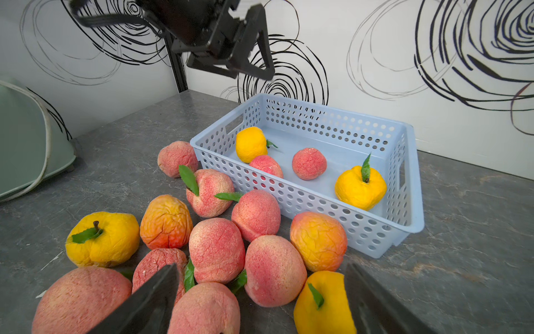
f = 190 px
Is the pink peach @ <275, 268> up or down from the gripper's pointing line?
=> down
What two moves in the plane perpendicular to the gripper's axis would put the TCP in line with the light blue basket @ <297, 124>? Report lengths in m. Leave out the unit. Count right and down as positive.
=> [0.088, 0.036]
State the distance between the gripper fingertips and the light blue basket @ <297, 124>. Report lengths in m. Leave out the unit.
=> 0.414
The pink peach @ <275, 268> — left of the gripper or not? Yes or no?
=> No.
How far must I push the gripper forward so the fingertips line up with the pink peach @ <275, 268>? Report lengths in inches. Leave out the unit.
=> 2.4
